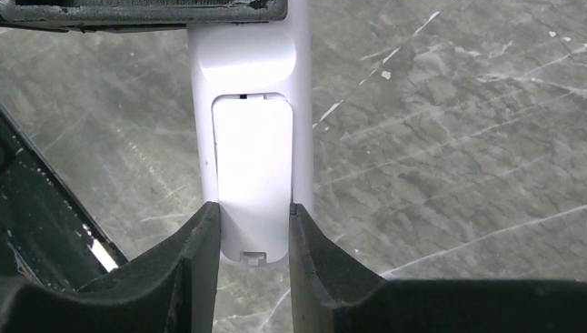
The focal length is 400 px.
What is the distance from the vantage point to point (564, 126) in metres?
0.296

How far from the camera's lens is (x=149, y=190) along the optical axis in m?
0.320

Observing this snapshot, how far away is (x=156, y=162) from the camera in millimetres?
319

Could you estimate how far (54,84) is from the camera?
1.074ft

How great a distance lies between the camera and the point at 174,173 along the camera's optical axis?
318 millimetres

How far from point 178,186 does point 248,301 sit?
10.8 centimetres

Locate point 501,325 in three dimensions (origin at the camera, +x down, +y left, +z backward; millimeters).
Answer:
(13, -16, -32)

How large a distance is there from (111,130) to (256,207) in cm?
22.8

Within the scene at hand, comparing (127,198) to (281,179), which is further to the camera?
(127,198)

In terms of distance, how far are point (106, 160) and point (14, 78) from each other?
11.6 cm

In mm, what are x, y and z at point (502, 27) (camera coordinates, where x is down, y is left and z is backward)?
(-103, -154, -300)

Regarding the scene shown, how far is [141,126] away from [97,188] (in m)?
0.065

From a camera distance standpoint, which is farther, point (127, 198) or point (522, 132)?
point (127, 198)

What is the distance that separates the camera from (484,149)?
0.300m

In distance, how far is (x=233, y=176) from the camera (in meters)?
0.146

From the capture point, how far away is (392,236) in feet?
0.998

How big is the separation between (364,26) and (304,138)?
19.5 centimetres

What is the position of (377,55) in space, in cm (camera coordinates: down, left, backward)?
(-8.5, -6.4, -30.6)

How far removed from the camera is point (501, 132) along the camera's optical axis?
299mm

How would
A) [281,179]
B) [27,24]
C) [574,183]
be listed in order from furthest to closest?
[574,183], [281,179], [27,24]

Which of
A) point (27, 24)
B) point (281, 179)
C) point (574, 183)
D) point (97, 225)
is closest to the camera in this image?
point (27, 24)

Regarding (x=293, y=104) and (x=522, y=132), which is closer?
(x=293, y=104)

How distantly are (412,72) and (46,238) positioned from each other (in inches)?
13.02
